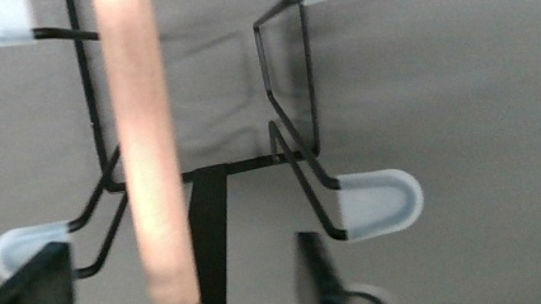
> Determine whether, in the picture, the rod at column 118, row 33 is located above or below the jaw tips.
above
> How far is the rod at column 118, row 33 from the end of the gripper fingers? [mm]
96 mm
